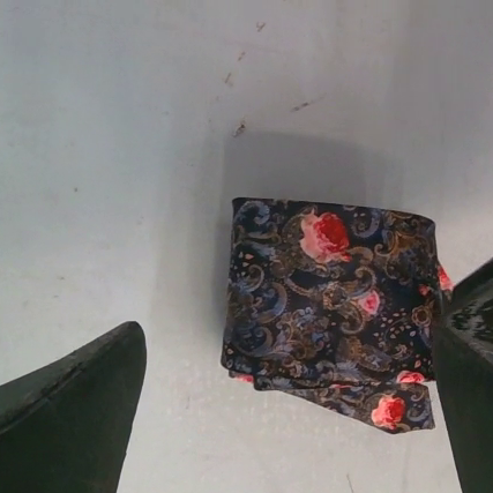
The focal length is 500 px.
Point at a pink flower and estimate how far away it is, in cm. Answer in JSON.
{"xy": [325, 243], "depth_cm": 18.8}
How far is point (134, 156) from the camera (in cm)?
20.9
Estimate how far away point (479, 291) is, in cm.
17.8
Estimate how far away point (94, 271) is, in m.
0.211
